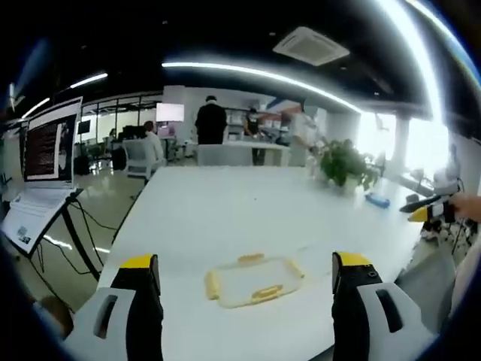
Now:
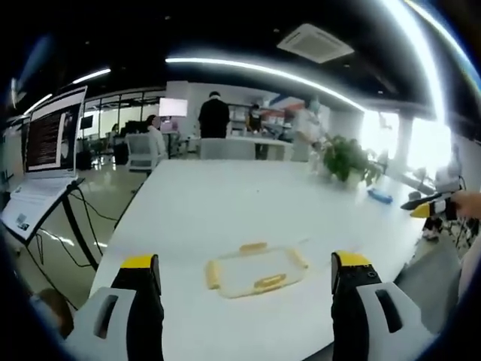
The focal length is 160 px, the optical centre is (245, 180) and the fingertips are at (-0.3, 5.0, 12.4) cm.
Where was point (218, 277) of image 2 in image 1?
[217, 287]
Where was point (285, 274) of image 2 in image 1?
[281, 285]
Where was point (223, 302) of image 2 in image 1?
[222, 312]
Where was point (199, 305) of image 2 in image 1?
[199, 315]
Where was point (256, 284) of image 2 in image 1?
[254, 295]
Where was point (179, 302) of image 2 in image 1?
[179, 312]
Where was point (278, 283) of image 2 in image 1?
[275, 293]
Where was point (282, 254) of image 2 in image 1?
[280, 264]
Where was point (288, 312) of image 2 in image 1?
[286, 321]
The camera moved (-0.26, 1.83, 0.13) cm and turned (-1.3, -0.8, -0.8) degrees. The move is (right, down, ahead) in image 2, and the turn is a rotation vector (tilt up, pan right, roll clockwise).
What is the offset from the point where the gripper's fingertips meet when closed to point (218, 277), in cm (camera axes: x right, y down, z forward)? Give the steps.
Same point in image 1: (217, 287)
Lens distortion: too large to triangulate
Estimated depth ~ 25.9 cm
Right of the camera ~ -5.1 cm
Down from the camera ~ 18.2 cm
From the fingertips = (right, down, depth) - fingertips = (-5.1, 18.2, 25.9) - (-0.3, 5.0, 12.4) = (-4.8, 13.2, 13.5) cm
Between the fingers? no
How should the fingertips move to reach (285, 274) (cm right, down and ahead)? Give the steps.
Same point in image 1: (281, 285)
Lens distortion: too large to triangulate
Estimated depth ~ 24.0 cm
Right of the camera ~ 7.0 cm
Down from the camera ~ 16.7 cm
From the fingertips = (right, down, depth) - fingertips = (7.0, 16.7, 24.0) - (-0.3, 5.0, 12.4) = (7.3, 11.7, 11.6) cm
Between the fingers? no
